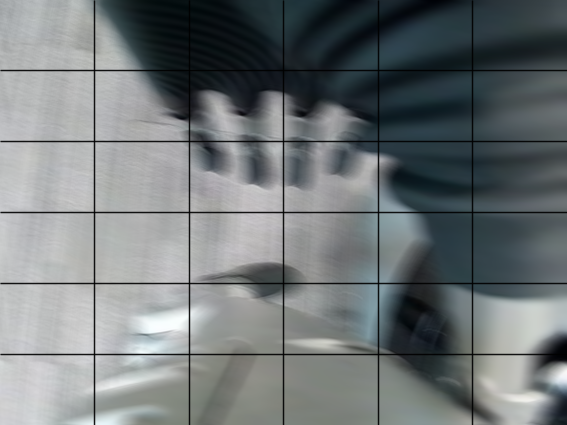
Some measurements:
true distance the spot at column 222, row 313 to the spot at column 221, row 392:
0.126 m
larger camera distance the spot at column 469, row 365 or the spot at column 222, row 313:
The spot at column 222, row 313
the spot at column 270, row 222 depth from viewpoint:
0.563 m
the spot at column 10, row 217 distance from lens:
0.526 m
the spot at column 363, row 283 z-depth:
0.530 m
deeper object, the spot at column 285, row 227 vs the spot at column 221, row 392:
The spot at column 285, row 227
